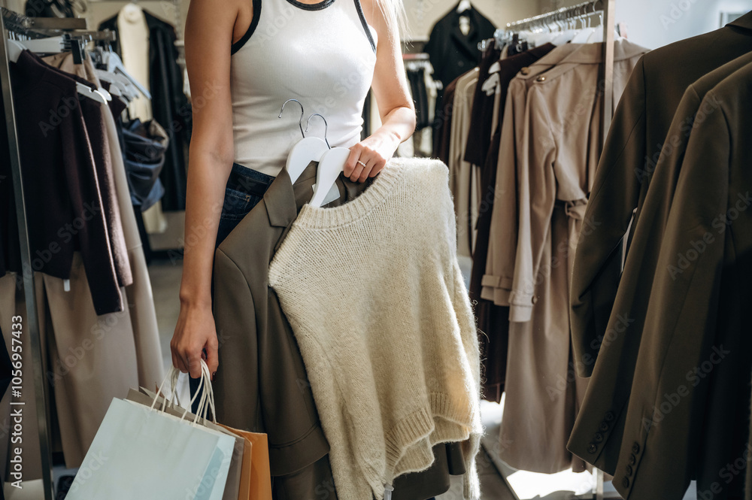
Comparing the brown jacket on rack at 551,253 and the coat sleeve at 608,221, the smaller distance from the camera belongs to the coat sleeve.
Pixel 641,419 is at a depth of 100.9 centimeters.
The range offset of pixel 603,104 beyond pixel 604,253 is 51.0 centimeters.
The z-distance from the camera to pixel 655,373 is 98.6 centimeters.
